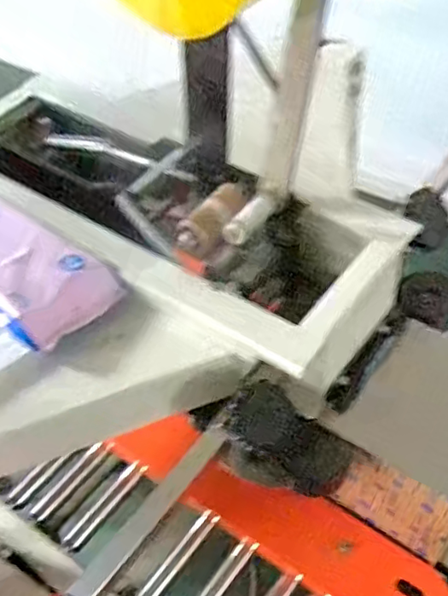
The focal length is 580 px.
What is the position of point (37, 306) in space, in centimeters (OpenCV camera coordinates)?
(-16.8, 1.5, 56.2)

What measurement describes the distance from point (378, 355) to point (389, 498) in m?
0.154

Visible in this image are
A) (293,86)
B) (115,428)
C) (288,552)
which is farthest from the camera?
(288,552)

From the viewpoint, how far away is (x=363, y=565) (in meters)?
0.649

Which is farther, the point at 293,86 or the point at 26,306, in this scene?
the point at 26,306

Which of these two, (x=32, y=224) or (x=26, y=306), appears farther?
(x=32, y=224)

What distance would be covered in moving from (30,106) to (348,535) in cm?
63.2

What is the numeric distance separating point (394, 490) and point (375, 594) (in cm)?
17.5

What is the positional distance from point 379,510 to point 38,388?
1.256ft

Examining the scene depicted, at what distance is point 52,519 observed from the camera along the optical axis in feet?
2.693

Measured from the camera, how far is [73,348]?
552 mm

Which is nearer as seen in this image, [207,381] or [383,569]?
[207,381]

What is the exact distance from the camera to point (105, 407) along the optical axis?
1.757 ft

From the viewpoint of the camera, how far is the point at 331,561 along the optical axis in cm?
68.0

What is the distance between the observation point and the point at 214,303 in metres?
0.542

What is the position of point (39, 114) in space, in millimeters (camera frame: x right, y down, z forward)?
(-211, -199, 776)

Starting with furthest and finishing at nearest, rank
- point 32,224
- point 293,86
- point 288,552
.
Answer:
point 288,552
point 32,224
point 293,86

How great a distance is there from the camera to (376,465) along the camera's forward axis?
1.824ft

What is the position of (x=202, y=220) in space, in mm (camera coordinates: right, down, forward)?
(-18, -65, 580)

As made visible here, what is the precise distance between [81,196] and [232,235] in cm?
28.8

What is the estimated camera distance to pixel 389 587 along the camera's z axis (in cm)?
62.6

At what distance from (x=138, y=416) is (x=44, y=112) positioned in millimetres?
403

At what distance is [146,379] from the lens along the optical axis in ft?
1.751
